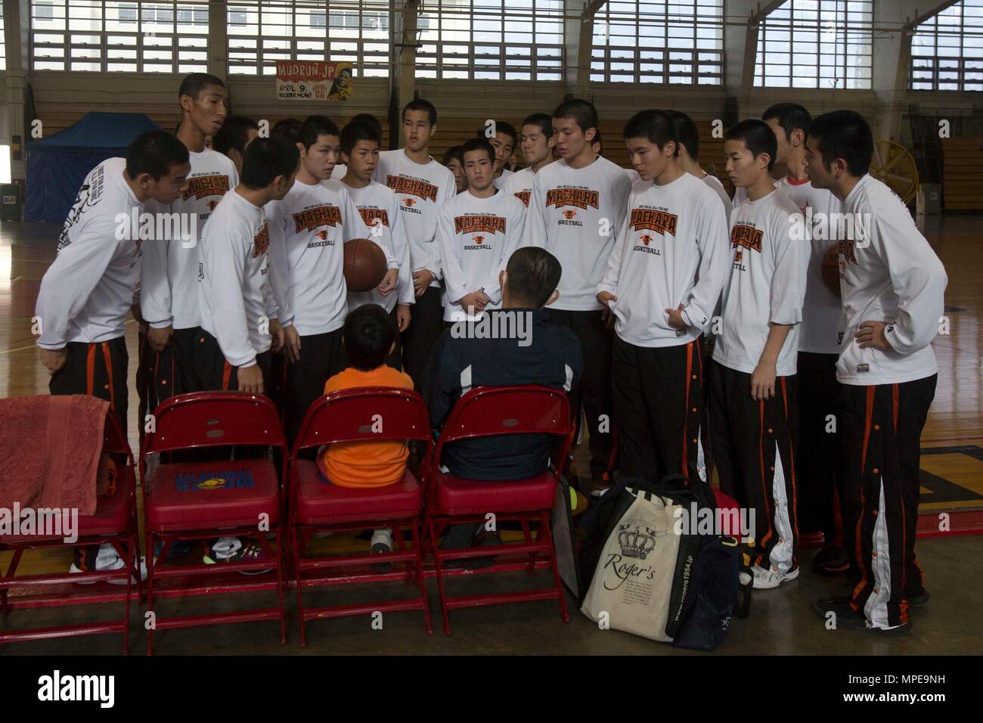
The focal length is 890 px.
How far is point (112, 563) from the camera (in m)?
3.447
